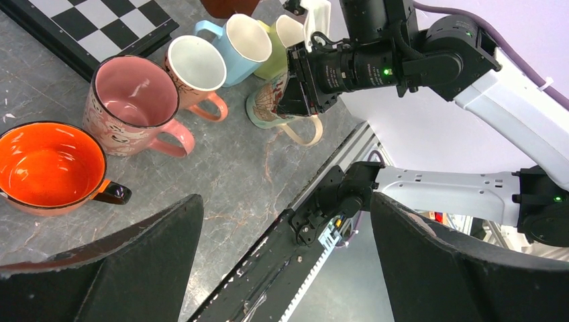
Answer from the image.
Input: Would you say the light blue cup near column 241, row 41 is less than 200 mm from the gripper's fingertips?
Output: Nope
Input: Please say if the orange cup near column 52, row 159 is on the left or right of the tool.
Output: Left!
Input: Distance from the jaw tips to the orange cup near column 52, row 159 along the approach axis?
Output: 13.5 cm or so.
